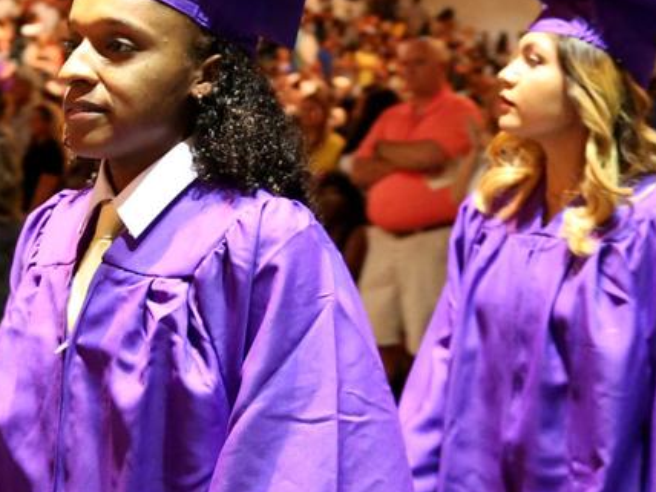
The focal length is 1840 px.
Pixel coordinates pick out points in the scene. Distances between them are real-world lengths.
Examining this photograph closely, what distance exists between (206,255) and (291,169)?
185 millimetres

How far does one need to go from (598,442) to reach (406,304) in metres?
4.26

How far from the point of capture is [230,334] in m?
1.90

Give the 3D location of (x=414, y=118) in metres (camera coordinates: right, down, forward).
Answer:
(0.33, -0.48, 6.97)

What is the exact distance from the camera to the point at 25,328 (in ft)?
6.63

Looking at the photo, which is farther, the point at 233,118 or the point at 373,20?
the point at 373,20

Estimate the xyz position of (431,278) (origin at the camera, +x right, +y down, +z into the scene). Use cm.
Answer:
(39, 12, 698)

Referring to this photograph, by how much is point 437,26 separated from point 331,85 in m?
4.14

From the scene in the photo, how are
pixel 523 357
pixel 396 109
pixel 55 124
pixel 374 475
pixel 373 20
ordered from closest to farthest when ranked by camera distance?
pixel 374 475 < pixel 523 357 < pixel 396 109 < pixel 55 124 < pixel 373 20

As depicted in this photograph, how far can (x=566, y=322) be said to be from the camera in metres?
2.83

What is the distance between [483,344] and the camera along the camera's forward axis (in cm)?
292

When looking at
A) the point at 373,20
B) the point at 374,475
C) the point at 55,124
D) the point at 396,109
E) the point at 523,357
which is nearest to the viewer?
the point at 374,475

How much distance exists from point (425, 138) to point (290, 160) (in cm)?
487

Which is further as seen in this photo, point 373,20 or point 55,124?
point 373,20

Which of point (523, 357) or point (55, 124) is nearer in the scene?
point (523, 357)

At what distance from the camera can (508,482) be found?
9.32 ft

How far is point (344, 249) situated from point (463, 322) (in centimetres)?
510

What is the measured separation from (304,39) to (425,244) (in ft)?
38.2

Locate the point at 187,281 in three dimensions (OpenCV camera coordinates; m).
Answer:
(-0.14, 0.04, 1.89)

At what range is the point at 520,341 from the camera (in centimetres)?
286

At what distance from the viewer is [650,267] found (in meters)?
2.85

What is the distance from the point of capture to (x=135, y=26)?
6.37ft

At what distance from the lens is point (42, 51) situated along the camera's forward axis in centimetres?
1674
